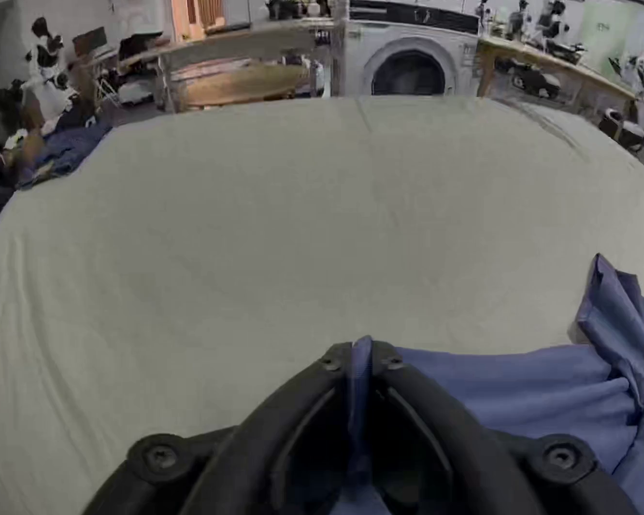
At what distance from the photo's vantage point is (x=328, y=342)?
0.751ft

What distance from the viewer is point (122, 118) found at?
2.31 metres

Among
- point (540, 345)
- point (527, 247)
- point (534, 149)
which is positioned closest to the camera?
point (540, 345)

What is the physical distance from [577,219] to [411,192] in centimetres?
28.2

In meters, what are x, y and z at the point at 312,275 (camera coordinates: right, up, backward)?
(-0.010, -0.018, -0.275)

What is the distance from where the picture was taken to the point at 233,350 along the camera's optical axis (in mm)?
227

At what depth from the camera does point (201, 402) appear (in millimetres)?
197

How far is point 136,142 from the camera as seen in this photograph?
1.702ft

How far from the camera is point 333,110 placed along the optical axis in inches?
22.13

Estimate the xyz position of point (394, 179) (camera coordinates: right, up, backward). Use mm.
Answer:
(103, 111, -374)

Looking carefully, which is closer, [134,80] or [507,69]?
[134,80]

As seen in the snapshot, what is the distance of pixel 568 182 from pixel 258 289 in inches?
21.96

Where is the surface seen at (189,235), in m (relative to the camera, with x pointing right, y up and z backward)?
(-0.164, 0.024, -0.318)

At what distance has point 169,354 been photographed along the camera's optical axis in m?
0.22

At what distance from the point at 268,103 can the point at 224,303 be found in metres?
0.58

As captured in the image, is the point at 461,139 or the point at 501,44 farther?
the point at 501,44

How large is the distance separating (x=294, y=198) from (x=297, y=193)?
0.036 ft

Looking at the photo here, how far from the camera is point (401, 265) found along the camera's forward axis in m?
0.28

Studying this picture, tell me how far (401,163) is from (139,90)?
349.6cm

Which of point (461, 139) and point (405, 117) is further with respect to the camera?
point (405, 117)

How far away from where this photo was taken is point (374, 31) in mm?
785

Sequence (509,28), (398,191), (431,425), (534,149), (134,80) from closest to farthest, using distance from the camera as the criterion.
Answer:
(431,425) → (398,191) → (534,149) → (134,80) → (509,28)

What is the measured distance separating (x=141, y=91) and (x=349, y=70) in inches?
115.05
